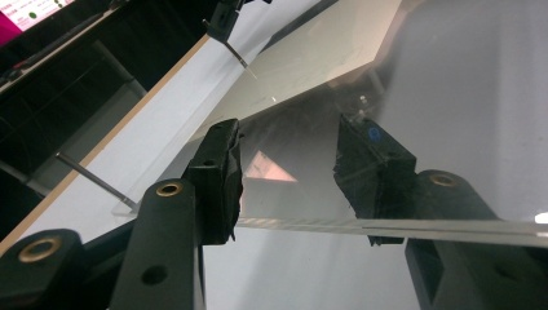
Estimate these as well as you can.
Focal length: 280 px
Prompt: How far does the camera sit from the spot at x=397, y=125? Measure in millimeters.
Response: 181

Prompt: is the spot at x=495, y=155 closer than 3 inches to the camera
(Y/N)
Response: N

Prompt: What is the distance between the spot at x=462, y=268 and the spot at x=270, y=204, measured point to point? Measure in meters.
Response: 0.143

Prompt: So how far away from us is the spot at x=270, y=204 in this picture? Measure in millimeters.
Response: 191

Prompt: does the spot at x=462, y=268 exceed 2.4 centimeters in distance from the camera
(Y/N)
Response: Y

